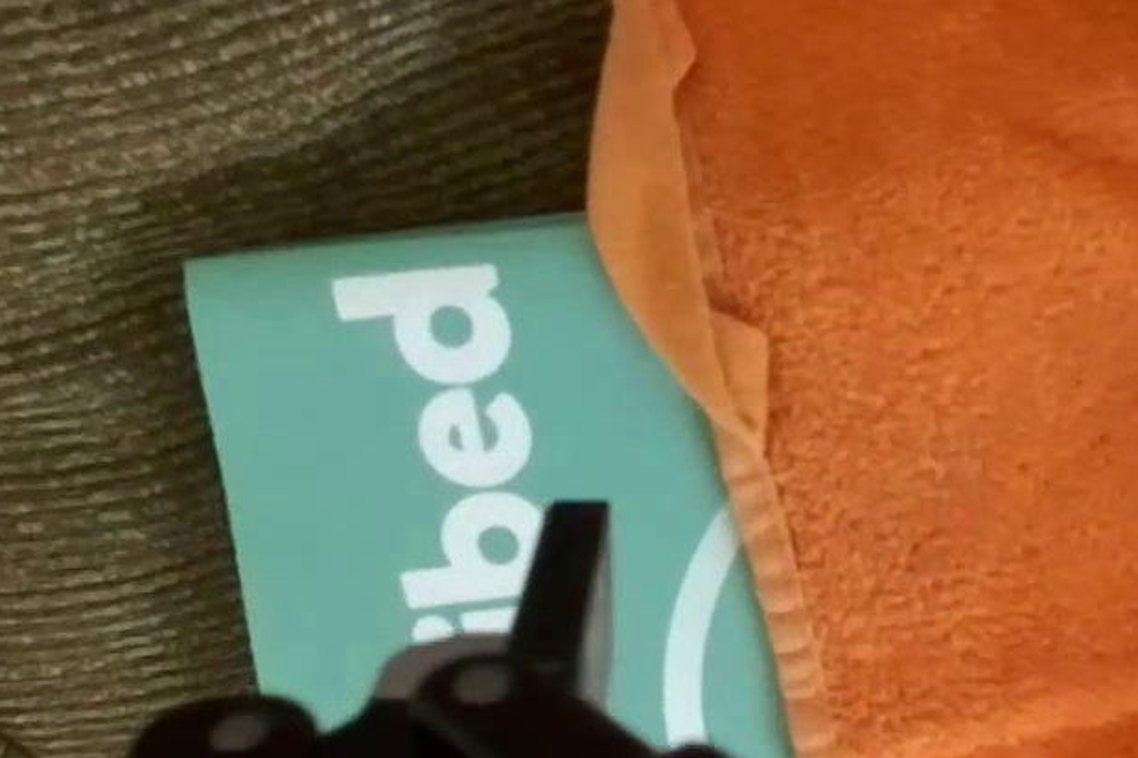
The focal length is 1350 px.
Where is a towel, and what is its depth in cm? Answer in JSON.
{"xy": [1087, 280], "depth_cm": 21.2}
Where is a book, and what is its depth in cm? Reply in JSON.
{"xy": [312, 464], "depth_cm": 21.5}
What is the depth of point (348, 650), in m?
0.22
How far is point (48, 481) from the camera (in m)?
0.22
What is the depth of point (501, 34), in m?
0.22
